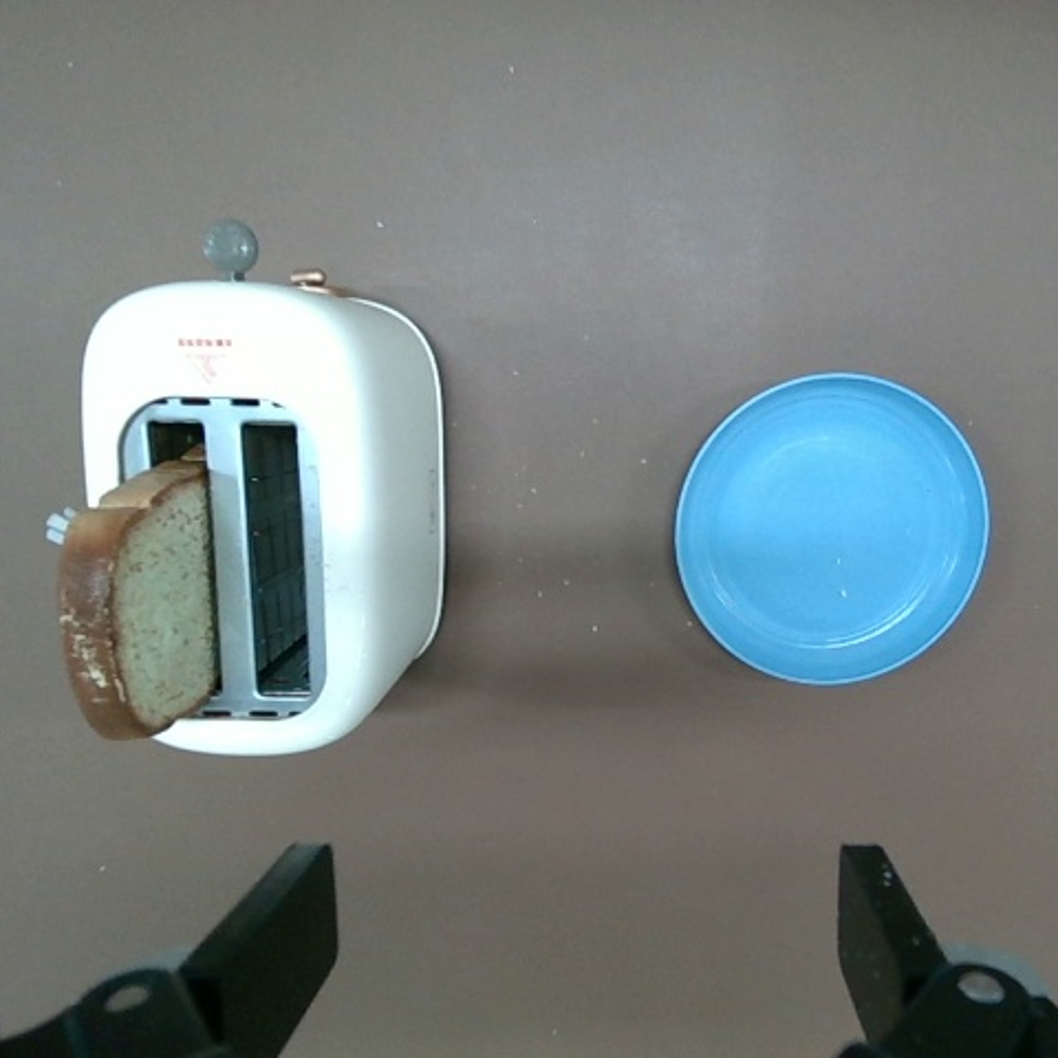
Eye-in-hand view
For the blue plate at pixel 836,505 to reach the toaster at pixel 307,384, which depth direction relative to the camera is needed: farther or closer?
closer
Does the blue plate at pixel 836,505 measure narrower than 9 centimeters? Reply YES or NO.
NO
From the camera's view, to reach the toaster at pixel 307,384, which way must the bread slice at pixel 135,563 travel horizontally?
right
quick one: does the toaster at pixel 307,384 move right or left to get to the blue plate at pixel 836,505?
right
